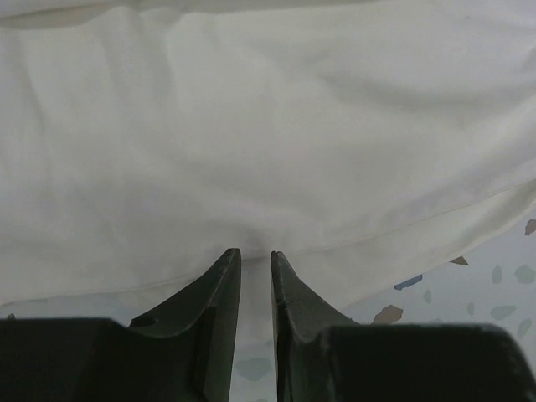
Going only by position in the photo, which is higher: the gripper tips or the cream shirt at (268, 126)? the cream shirt at (268, 126)
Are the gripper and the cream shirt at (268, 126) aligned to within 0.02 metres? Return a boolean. false
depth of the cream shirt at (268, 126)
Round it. 0.16 metres
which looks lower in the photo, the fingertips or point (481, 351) point (481, 351)
